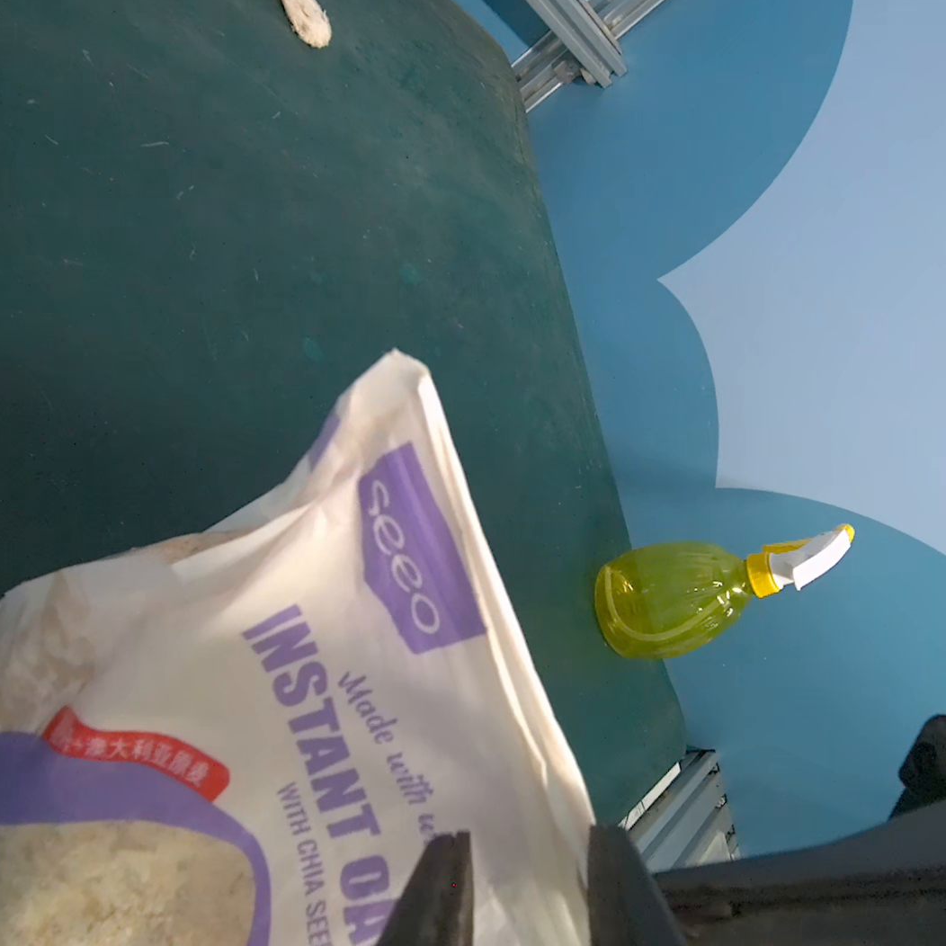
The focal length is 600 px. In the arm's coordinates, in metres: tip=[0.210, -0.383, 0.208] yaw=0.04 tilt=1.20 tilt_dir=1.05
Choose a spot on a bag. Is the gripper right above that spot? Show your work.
Bag: at (192, 747)
Where the gripper would land: (279, 825)
Offset right in the image ~ -0.016 m
Offset up in the image ~ 0.015 m
Image right, in the arm's axes = (cos(yaw), sin(yaw)) = (cos(0.04), sin(0.04)) = (0.999, 0.040)
Image up, in the arm's axes = (-sin(yaw), cos(yaw)) = (-0.040, 0.999)
Move = offset right * image right + offset up * image up = -0.016 * (0.999, 0.040) + 0.015 * (-0.040, 0.999) = (-0.017, 0.014) m
Goal = tip + move = (0.210, -0.383) + (-0.017, 0.014) = (0.193, -0.369) m
Distance to move = sqrt((-0.017)**2 + 0.014**2) = 0.022 m
Lined up (within 0.02 m)? 0.022 >= 0.02, so no
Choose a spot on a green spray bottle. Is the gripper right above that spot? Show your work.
Green spray bottle: at (678, 590)
Where the gripper would land: (279, 825)
Offset right in the image ~ 0.368 m
Offset up in the image ~ 0.147 m
Image right, in the arm's axes = (cos(yaw), sin(yaw)) = (cos(0.04), sin(0.04)) = (0.999, 0.040)
Image up, in the arm's axes = (-sin(yaw), cos(yaw)) = (-0.040, 0.999)
Move = offset right * image right + offset up * image up = 0.368 * (0.999, 0.040) + 0.147 * (-0.040, 0.999) = (0.362, 0.162) m
Goal = tip + move = (0.210, -0.383) + (0.362, 0.162) = (0.572, -0.221) m
Distance to move = sqrt(0.362**2 + 0.162**2) = 0.397 m
Lined up (within 0.02 m)? 0.397 >= 0.02, so no
